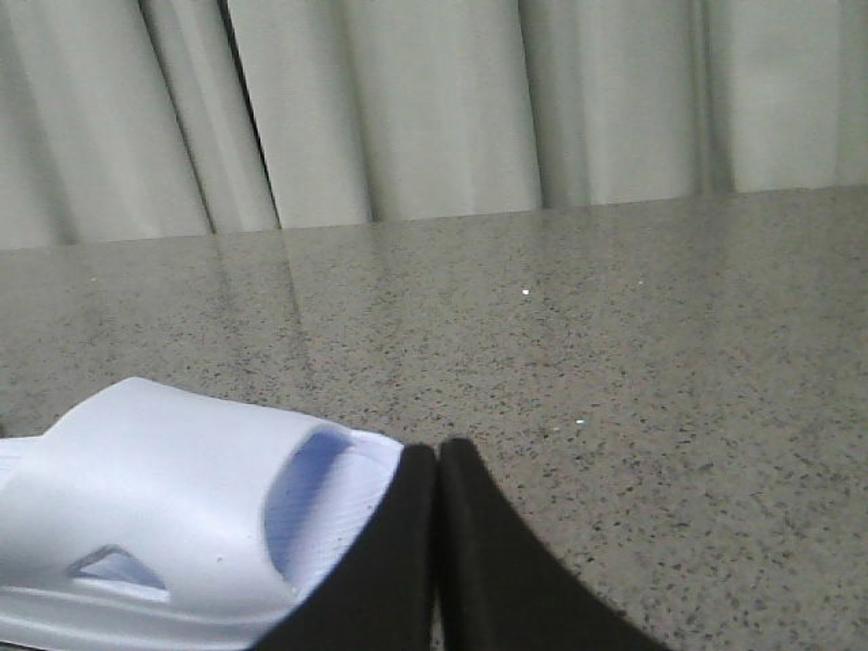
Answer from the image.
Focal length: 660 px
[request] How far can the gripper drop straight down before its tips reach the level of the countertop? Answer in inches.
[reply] approximately 3.6 in
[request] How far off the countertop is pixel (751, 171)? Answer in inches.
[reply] approximately 0.6 in
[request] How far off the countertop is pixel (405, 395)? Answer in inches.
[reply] approximately 0.0 in
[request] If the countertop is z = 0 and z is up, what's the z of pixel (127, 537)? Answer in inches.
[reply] approximately 1.6 in
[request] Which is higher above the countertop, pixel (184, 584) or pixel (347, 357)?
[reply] pixel (184, 584)
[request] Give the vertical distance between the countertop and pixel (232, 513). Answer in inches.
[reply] approximately 1.6 in
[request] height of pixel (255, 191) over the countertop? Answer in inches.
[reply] approximately 1.6 in
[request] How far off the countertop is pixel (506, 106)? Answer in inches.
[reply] approximately 3.7 in
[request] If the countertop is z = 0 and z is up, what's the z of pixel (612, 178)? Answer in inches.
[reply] approximately 0.9 in
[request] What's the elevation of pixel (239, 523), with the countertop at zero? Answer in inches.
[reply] approximately 1.6 in
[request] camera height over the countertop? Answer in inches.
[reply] approximately 6.5 in
